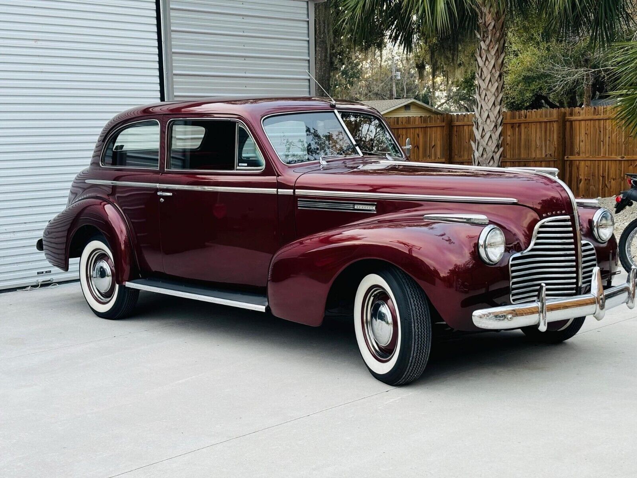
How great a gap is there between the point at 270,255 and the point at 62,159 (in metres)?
4.43

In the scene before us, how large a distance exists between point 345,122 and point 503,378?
8.11 feet

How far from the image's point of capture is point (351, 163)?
5.94 metres

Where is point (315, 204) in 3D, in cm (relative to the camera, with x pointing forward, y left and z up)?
(555, 2, 25)

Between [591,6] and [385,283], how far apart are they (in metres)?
7.94

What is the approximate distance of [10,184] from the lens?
8.76 meters

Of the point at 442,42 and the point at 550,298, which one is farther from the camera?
the point at 442,42

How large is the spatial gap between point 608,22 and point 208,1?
5832mm

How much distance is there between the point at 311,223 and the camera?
5.59 meters

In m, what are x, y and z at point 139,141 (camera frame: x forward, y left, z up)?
(6.95, 1.62, 0.88)

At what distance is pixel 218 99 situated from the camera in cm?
655

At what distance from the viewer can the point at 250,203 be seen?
19.5ft

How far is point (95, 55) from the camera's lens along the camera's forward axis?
371 inches

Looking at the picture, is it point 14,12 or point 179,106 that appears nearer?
point 179,106

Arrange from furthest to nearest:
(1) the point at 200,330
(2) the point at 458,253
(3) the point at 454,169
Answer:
1. (1) the point at 200,330
2. (3) the point at 454,169
3. (2) the point at 458,253

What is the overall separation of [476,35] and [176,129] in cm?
742

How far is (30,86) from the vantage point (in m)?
8.87

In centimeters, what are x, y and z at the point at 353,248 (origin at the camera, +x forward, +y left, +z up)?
(492, -23, -6)

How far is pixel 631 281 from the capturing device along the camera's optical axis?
5.20m

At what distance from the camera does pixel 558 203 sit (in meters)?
4.79

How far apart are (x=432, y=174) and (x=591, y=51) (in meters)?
13.4

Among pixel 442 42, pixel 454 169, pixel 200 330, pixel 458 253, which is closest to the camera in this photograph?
pixel 458 253

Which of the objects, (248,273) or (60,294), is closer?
(248,273)
